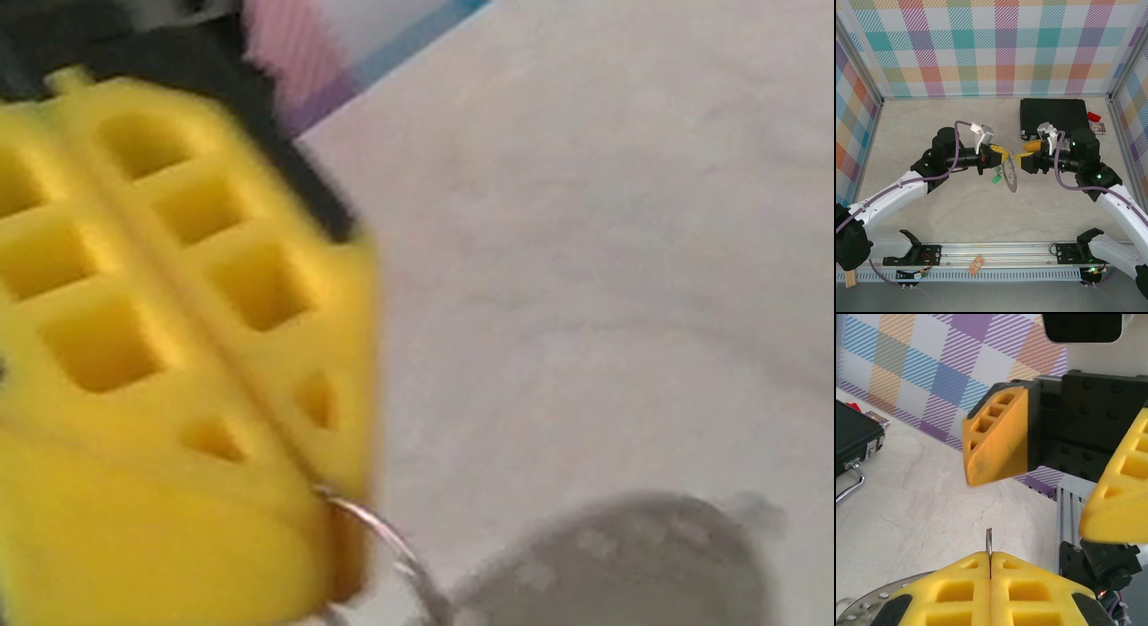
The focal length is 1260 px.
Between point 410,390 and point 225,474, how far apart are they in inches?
17.87

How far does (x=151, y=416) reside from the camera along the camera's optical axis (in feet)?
0.399

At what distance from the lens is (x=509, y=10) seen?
77.0cm

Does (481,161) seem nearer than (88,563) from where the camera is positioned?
No

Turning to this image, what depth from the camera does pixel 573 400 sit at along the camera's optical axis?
527 mm

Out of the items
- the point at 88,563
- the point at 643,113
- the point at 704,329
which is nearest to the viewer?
the point at 88,563

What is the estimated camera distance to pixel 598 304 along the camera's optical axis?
56.0 cm

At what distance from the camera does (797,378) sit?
486 mm

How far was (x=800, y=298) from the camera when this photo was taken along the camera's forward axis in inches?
20.23

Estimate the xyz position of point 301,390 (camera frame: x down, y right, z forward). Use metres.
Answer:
(0.008, -0.012, 0.130)

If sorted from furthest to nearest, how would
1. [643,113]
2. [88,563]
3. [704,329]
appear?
[643,113] → [704,329] → [88,563]

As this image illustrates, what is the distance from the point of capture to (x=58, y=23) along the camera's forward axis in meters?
0.152

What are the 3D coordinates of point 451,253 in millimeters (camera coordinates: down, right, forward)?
(-30, 17, 630)

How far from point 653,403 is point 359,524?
398 mm

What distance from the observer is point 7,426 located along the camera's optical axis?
0.385 ft

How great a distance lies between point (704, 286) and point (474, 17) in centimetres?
31.4

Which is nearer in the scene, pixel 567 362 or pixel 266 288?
pixel 266 288

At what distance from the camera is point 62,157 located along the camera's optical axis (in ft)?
0.449

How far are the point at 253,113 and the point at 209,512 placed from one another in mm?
53

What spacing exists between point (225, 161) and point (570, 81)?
0.569m

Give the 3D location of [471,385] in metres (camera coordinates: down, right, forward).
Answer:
(0.032, 0.024, 0.560)

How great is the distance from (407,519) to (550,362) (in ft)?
0.305
